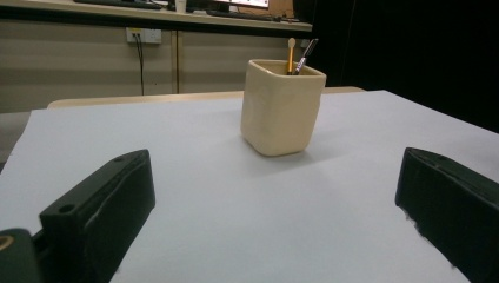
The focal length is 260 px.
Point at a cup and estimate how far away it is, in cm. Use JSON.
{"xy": [281, 100], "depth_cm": 29.3}
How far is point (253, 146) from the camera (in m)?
0.344
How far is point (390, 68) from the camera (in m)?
1.259
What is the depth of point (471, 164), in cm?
39.1
